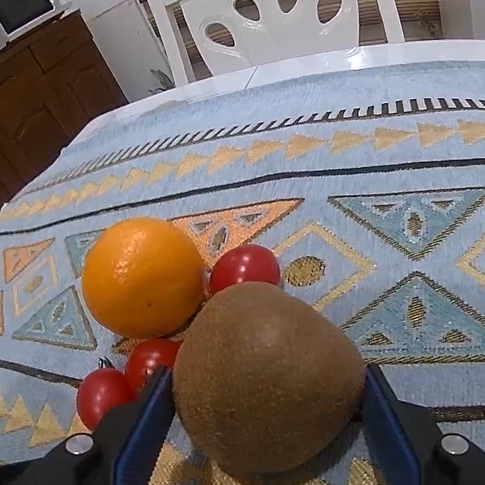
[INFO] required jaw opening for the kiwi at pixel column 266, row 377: 2.2 in
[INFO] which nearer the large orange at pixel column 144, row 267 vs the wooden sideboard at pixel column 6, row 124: the large orange
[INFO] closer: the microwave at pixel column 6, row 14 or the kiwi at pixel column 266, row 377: the kiwi
